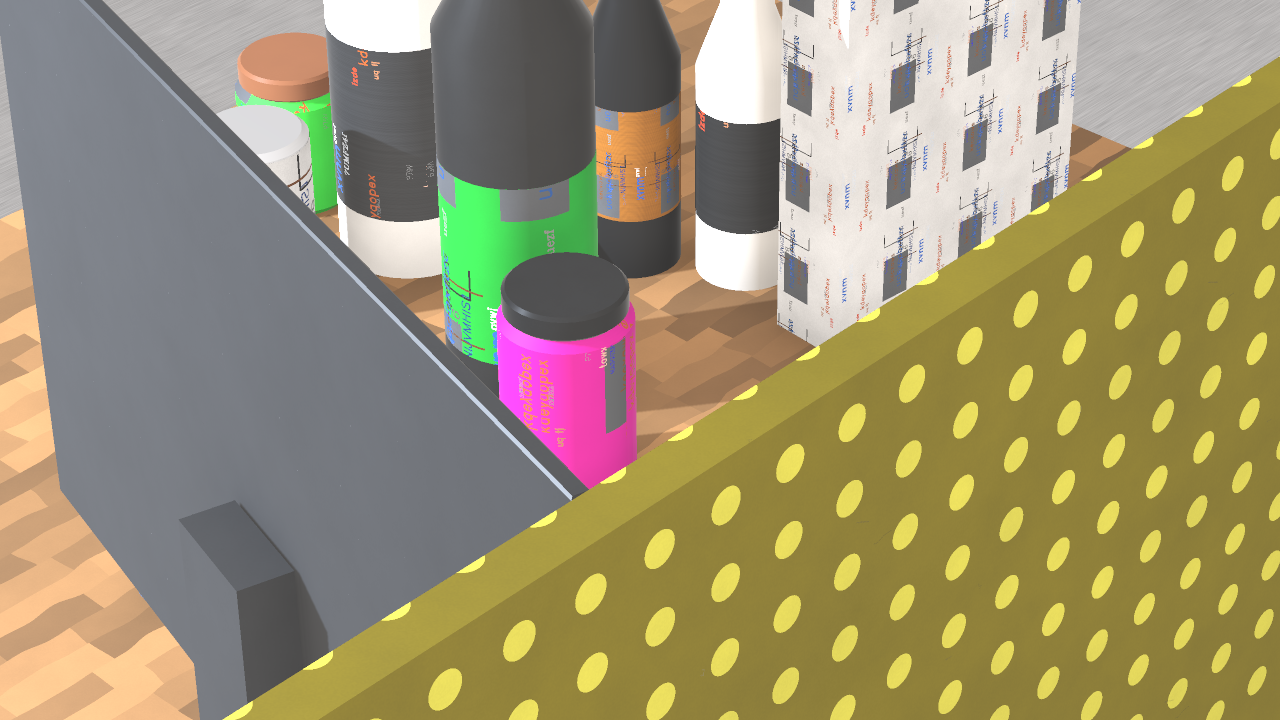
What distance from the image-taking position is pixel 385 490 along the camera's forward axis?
1189mm

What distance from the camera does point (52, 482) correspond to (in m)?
1.83

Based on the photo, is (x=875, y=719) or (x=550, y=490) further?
(x=875, y=719)

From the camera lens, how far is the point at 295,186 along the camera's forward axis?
6.239ft

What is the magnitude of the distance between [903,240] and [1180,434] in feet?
2.15

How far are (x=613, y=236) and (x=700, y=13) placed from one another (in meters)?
0.34

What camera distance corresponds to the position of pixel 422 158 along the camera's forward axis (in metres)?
1.95

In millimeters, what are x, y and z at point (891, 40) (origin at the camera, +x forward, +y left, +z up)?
(1827, -139, 176)

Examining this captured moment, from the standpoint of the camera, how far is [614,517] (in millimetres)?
1013

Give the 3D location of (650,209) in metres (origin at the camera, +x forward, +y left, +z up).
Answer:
(1.971, -0.006, 0.090)

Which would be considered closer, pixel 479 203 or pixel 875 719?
pixel 875 719

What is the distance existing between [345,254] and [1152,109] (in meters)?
2.44

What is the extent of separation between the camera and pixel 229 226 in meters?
1.25

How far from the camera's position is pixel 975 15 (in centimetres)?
186.9

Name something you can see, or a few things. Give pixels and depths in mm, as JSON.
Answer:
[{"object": "jar", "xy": [571, 360], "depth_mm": 1734}]

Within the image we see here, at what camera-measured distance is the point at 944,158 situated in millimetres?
1906

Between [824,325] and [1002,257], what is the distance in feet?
2.57

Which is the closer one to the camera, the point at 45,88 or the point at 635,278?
the point at 45,88
